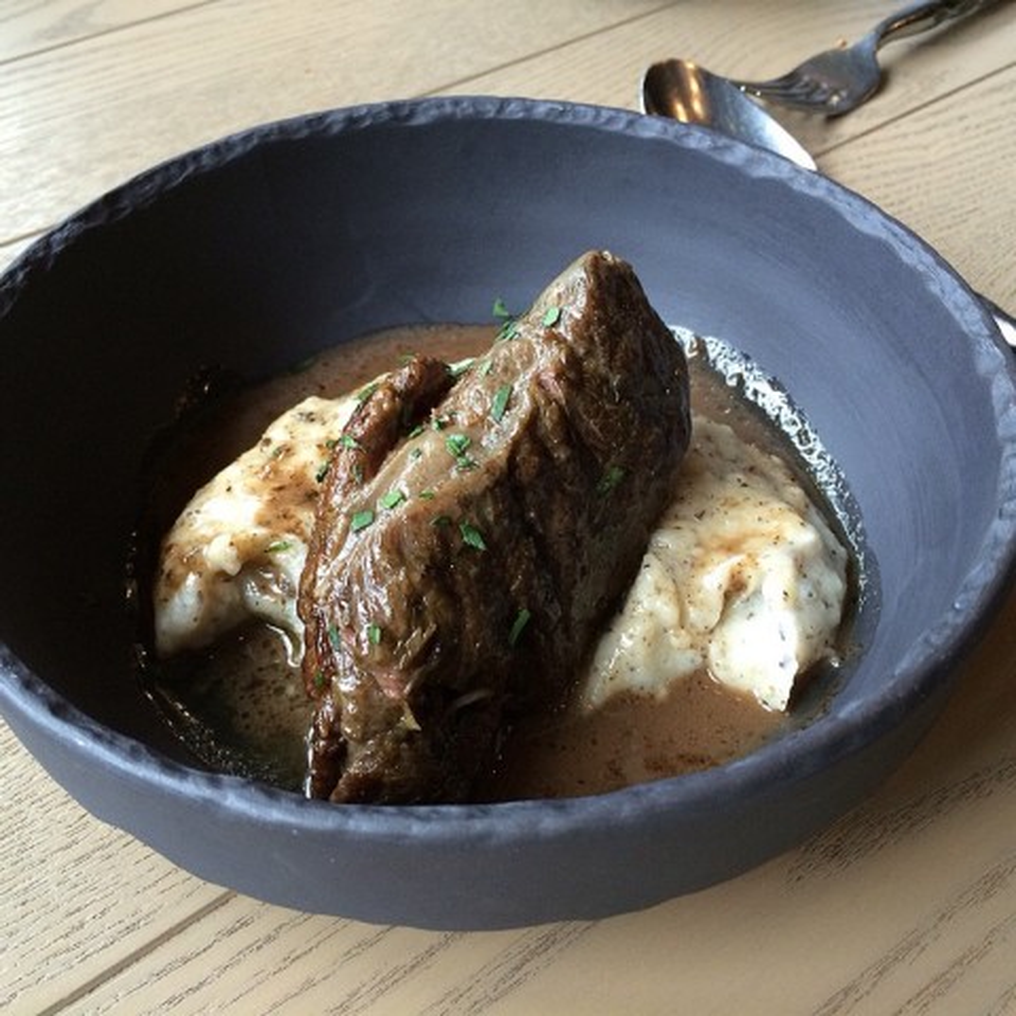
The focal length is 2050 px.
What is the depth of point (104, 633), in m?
0.382
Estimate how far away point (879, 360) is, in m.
0.407
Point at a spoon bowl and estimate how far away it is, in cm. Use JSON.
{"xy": [716, 106], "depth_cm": 51.4}
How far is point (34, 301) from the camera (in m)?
0.395
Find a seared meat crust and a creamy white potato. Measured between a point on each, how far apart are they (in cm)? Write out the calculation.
Seared meat crust: at (483, 536), depth ≈ 34.9 cm
Creamy white potato: at (676, 606), depth ≈ 38.2 cm
Offset in the image plane ≈ 3.8 cm
Depth offset = 38.2 − 34.9 = 3.3 cm
Distance = √(offset in the image plane² + depth offset²) = √(3.8² + 3.3²) = 5.0 cm
